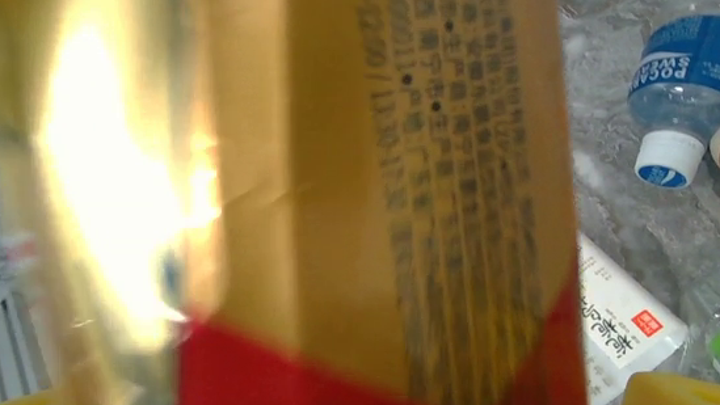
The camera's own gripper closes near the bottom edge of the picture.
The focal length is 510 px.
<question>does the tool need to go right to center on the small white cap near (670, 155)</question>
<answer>yes</answer>
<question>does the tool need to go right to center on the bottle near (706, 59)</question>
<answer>yes</answer>
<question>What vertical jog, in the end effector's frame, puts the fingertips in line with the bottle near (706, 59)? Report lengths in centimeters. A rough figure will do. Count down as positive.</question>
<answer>-3</answer>
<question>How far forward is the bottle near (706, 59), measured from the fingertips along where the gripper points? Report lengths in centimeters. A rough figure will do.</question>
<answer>21</answer>
